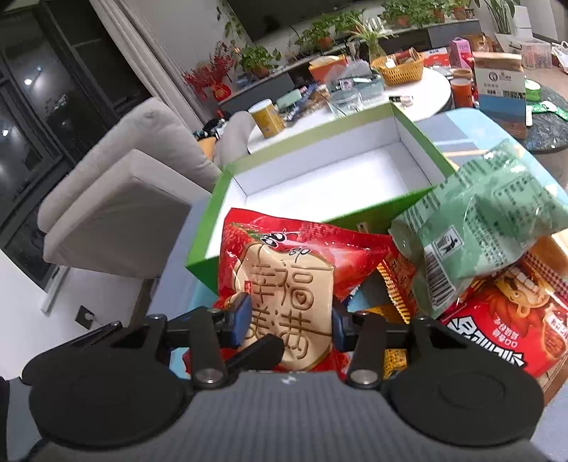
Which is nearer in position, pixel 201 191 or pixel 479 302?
pixel 479 302

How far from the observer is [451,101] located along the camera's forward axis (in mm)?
601

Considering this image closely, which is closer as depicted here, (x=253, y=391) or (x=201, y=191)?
(x=253, y=391)

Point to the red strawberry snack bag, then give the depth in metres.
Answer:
(284, 284), 0.135 metres

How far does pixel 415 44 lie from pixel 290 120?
6.215 feet

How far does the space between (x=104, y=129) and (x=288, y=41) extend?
5.581 feet

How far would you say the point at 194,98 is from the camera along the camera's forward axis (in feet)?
6.897

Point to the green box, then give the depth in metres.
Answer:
(320, 174), 0.389 metres

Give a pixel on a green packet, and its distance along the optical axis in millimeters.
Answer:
[479, 227], 123 millimeters

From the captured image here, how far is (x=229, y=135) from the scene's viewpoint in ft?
2.777

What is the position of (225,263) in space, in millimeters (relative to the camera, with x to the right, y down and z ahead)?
(-38, 17, 161)

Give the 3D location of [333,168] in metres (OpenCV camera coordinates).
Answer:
(0.069, -0.101, 0.383)

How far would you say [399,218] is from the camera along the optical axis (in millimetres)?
190

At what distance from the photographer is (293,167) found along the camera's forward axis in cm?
40.2

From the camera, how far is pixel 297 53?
1952 millimetres

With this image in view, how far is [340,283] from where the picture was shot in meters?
0.143

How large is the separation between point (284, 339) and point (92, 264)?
0.835m

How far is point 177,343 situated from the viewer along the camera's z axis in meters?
0.083

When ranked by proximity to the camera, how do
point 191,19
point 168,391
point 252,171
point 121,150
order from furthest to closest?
point 191,19 → point 121,150 → point 252,171 → point 168,391

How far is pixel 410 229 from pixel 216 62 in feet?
8.055
